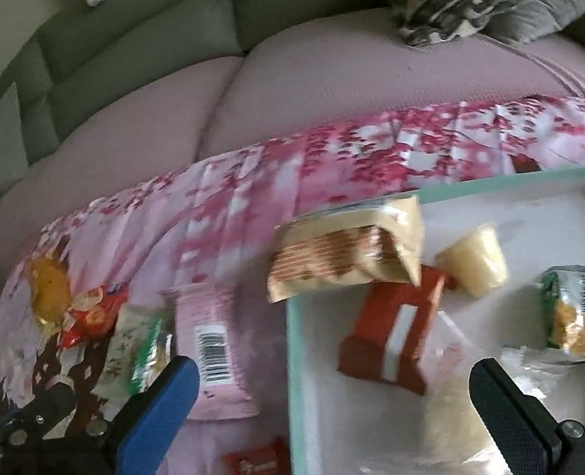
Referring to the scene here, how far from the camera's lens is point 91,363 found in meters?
0.260

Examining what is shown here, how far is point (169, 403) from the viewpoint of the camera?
86 millimetres

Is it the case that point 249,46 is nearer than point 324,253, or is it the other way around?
point 324,253

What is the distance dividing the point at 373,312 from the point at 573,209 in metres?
0.196

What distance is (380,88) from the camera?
0.383 metres

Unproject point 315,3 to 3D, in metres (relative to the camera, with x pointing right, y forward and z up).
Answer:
(0.038, 0.699, 0.621)

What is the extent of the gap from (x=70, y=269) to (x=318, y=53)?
511mm

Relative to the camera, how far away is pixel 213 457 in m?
0.177

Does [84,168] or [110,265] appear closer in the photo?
[110,265]

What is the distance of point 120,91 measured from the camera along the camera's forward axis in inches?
33.65

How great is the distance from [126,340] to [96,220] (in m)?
0.243

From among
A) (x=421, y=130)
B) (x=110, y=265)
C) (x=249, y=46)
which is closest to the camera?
(x=421, y=130)

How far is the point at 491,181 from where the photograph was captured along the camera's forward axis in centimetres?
20.9

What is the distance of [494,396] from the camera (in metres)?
0.074

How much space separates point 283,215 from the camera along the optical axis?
0.286 m

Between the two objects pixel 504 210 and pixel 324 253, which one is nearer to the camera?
pixel 324 253

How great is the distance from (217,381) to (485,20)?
58.9 centimetres

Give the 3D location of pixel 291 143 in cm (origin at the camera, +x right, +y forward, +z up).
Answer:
(-0.2, 35.3, 10.4)

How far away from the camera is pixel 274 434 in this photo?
0.579ft

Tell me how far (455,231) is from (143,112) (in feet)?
2.337

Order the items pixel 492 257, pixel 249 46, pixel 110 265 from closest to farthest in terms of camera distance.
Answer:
pixel 492 257, pixel 110 265, pixel 249 46

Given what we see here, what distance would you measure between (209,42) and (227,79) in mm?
206

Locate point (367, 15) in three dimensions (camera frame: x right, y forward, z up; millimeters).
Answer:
(152, 608, 516)
